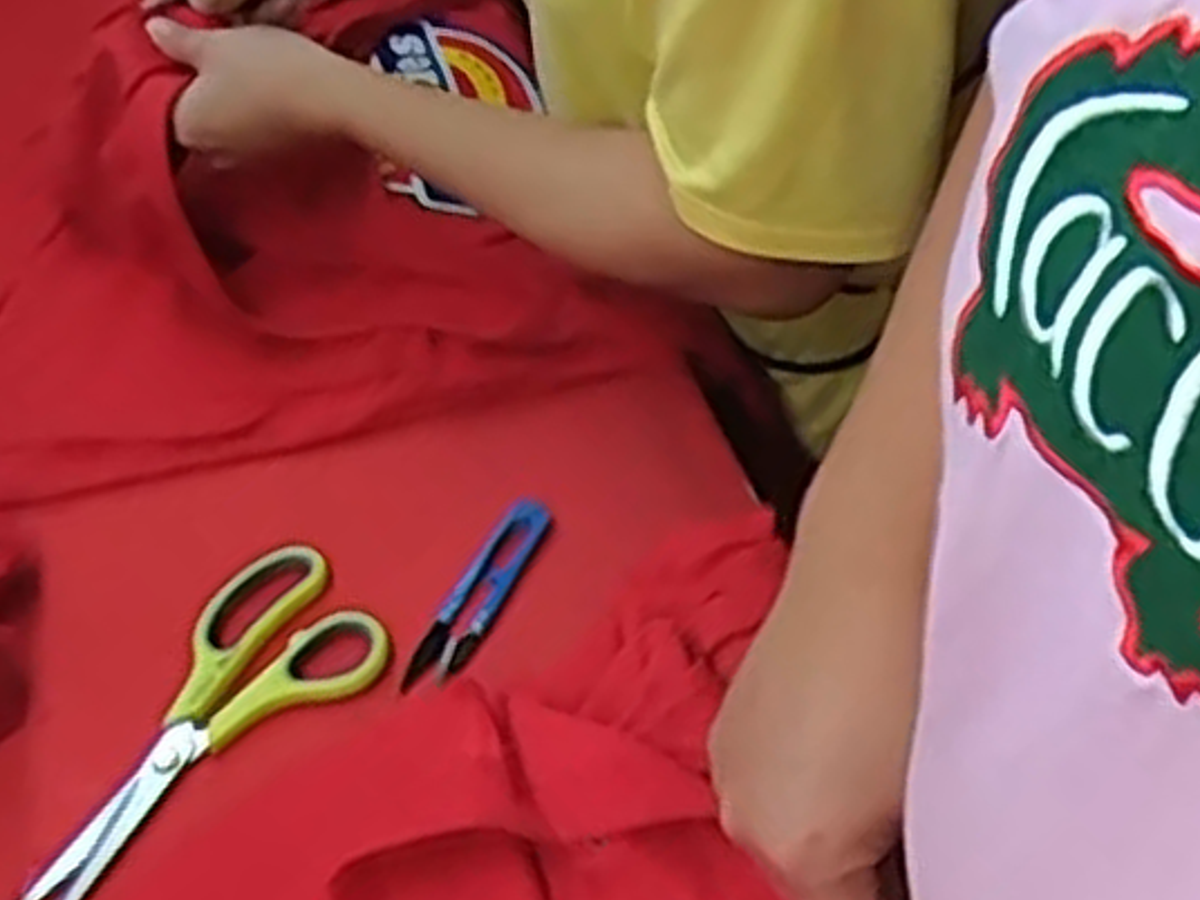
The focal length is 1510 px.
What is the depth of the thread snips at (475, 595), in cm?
65.8
